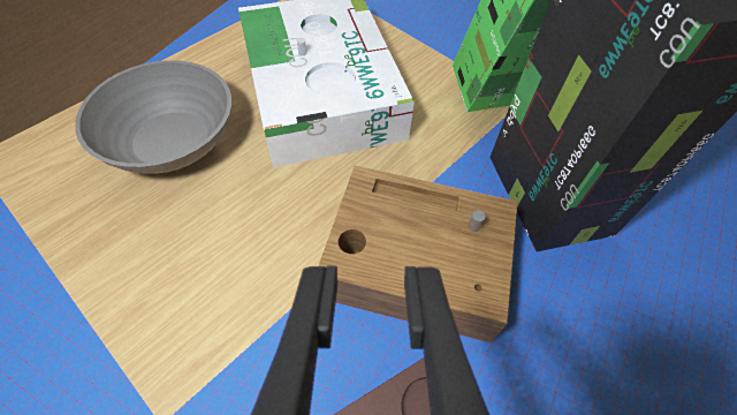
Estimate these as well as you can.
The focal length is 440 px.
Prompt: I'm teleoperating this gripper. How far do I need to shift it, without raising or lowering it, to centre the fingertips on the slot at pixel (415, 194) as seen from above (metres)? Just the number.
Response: 0.125

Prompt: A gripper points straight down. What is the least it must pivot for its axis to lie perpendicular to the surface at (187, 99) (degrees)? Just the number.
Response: 43

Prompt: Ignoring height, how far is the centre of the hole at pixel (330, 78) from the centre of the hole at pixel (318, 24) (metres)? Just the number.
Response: 0.066

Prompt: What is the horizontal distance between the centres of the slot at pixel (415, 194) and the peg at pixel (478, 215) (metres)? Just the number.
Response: 0.040

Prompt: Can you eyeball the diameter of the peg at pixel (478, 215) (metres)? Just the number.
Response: 0.007

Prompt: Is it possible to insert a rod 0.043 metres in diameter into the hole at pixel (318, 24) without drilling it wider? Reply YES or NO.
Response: NO.

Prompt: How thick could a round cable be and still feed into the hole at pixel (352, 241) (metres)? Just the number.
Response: 0.016

